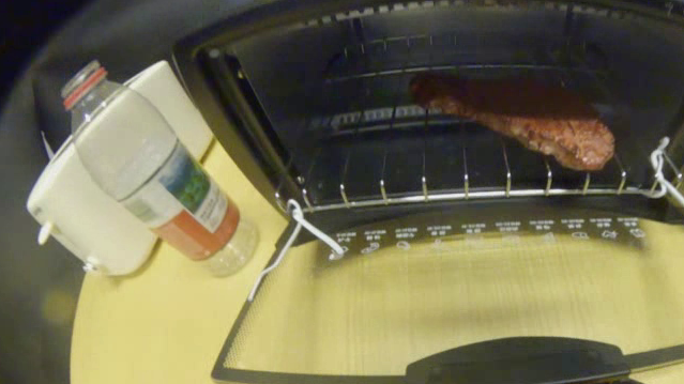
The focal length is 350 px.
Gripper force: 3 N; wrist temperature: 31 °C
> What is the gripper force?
3 N
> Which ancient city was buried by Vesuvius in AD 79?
Pompeii
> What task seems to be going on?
A piece of meat is being put into or taken out of a toaster oven.
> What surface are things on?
A light yellow wooden-looking tabletop
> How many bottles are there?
One
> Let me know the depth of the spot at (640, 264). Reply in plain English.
Estimated at 6.1 inches.
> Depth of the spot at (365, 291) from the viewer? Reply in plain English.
The depth is 8.4 inches.
